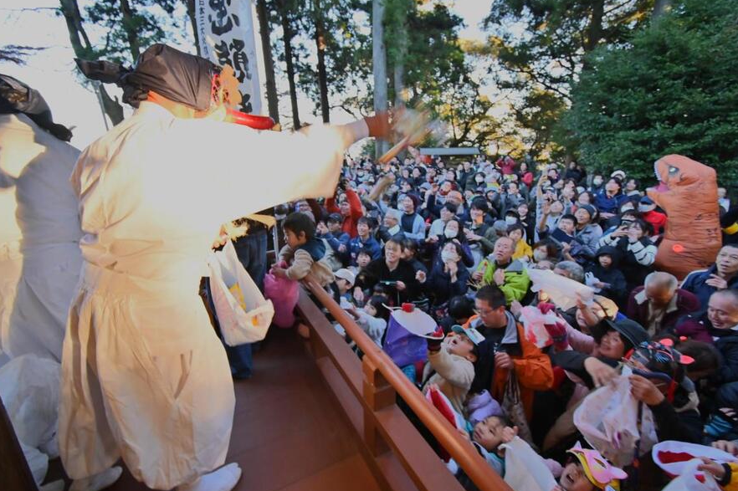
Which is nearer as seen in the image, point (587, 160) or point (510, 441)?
point (510, 441)

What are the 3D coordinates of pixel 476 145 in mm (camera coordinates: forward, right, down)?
(27372, 8222, -7692)

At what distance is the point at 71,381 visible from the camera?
129 cm

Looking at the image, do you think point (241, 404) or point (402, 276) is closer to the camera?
point (241, 404)

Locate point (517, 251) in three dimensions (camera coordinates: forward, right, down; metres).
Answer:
(4.48, 1.85, 0.07)

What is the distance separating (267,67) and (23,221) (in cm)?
1095

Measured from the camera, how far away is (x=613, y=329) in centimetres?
246

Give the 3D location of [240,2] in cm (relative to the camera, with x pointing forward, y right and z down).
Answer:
(458, -165, -313)

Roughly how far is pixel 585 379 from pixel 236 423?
2.06 m

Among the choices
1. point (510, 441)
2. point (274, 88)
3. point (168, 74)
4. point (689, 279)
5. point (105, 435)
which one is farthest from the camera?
point (274, 88)

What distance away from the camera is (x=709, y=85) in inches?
357

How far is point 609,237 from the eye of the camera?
4.62 metres

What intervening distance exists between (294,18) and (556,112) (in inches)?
617

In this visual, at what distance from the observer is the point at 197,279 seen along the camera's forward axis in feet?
4.12

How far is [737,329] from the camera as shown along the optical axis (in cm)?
256

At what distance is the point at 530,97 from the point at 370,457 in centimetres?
2442

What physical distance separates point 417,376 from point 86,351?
79.2 inches

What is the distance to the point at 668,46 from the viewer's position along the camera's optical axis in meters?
9.36

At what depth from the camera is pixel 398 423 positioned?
1.50 meters

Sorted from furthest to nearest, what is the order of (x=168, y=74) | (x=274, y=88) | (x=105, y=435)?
1. (x=274, y=88)
2. (x=105, y=435)
3. (x=168, y=74)

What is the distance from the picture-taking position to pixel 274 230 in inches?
150

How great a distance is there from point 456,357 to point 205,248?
64.9 inches
